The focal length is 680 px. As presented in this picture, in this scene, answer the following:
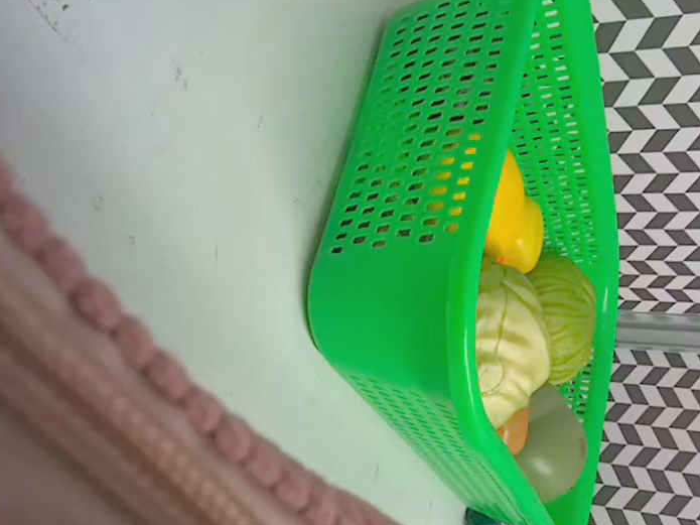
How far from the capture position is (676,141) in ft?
1.899

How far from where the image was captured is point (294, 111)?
0.324 meters

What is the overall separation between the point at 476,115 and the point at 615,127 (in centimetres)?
34.4

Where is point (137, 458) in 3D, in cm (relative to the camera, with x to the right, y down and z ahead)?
(-2.6, 2.4, 8.5)

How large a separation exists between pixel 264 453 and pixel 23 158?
0.473 feet

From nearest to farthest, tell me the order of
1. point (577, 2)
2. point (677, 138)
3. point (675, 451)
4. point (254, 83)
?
1. point (254, 83)
2. point (577, 2)
3. point (677, 138)
4. point (675, 451)

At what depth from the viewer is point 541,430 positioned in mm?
430

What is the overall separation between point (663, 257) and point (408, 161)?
1.696 ft

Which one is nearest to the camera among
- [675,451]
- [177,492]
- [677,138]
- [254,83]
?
[177,492]

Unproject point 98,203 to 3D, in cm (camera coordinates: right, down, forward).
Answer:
(-7.7, -1.5, 22.7)

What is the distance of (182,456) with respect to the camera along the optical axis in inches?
3.44

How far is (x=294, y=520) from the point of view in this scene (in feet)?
0.297

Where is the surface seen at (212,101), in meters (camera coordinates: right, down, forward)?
(-0.050, -0.054, 0.278)

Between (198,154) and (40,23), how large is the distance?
69mm

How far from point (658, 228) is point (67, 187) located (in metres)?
0.615

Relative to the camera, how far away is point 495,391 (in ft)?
1.083

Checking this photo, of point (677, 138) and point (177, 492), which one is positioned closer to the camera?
point (177, 492)

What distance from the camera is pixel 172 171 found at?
25.8cm

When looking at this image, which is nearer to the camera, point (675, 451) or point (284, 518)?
point (284, 518)

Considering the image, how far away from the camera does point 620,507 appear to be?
72.3 cm

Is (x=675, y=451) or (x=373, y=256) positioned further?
(x=675, y=451)

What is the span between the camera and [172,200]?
0.845ft

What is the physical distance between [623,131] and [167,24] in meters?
0.443
